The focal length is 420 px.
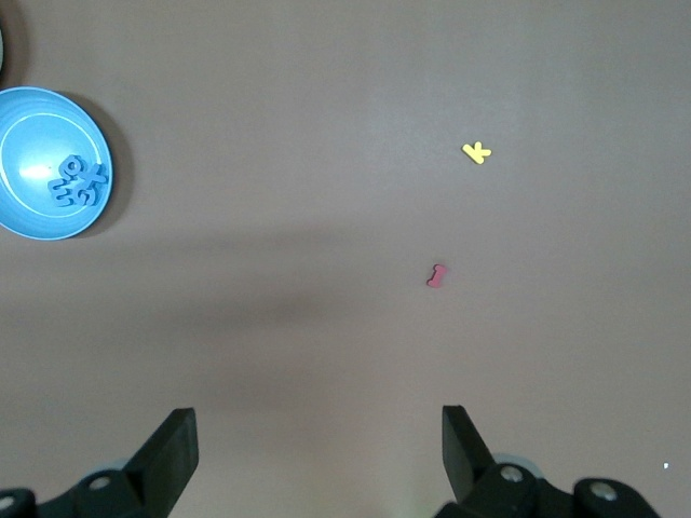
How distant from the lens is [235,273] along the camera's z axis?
0.593 meters

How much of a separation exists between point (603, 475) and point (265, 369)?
548mm

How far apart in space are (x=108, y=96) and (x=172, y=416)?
1.821 ft

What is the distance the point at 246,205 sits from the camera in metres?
0.574

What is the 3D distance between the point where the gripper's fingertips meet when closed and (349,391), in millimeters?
480

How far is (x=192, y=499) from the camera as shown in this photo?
2.192 feet

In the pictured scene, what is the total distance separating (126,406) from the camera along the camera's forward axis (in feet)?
2.094

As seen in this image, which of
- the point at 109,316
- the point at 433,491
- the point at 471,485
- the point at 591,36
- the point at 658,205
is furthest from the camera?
the point at 433,491

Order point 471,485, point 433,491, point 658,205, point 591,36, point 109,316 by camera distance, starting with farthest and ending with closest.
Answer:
point 433,491
point 109,316
point 658,205
point 591,36
point 471,485

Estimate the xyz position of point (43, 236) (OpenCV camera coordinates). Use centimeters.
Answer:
(-41.8, -3.3, 56.9)

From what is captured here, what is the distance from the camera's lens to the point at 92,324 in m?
0.613

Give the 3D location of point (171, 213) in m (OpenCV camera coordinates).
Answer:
(-0.245, -0.066, 0.578)

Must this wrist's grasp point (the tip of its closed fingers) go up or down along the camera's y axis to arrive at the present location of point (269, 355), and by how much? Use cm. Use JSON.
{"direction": "down", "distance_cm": 8.0}

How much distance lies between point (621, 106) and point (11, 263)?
86.8 cm

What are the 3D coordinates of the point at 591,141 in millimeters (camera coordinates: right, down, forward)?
(321, -157, 546)

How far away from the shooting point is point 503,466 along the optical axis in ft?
0.356

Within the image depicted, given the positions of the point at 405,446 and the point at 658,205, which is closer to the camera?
the point at 658,205

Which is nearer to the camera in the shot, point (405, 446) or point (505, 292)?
point (505, 292)

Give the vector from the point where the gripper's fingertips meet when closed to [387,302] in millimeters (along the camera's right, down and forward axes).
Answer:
(67, 0, 432)

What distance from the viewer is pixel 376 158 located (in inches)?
21.97

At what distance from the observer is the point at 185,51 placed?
1.760 ft

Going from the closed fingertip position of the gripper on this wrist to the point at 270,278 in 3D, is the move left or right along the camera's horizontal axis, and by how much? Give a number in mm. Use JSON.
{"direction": "left", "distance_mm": 99}

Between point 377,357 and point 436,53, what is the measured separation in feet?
1.383

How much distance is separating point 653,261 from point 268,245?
1.761ft

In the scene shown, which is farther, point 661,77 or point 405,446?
point 405,446

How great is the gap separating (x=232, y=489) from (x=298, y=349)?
266 mm

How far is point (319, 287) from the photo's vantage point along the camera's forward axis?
1.949ft
